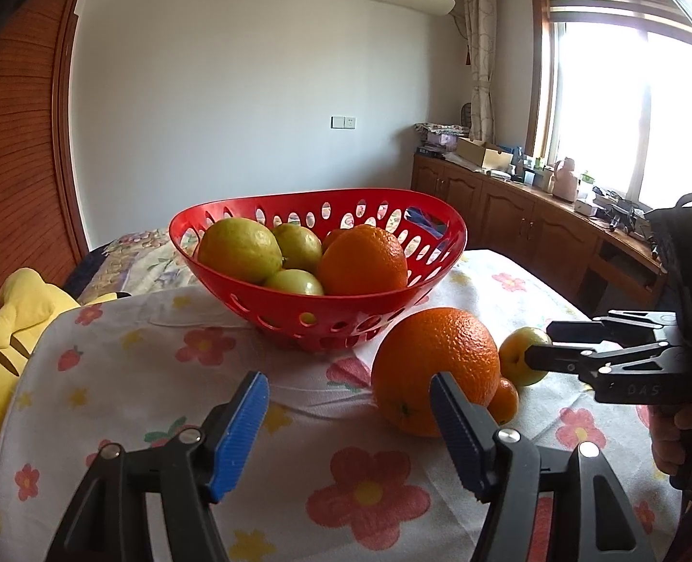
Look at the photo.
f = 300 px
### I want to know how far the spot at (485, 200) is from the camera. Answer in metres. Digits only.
1.529

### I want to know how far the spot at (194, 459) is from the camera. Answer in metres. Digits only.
0.062

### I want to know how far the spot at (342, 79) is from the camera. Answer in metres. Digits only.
1.674

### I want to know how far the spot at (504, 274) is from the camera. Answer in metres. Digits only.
0.380

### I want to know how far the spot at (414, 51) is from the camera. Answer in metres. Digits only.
1.663

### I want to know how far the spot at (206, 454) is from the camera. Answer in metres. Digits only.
0.064

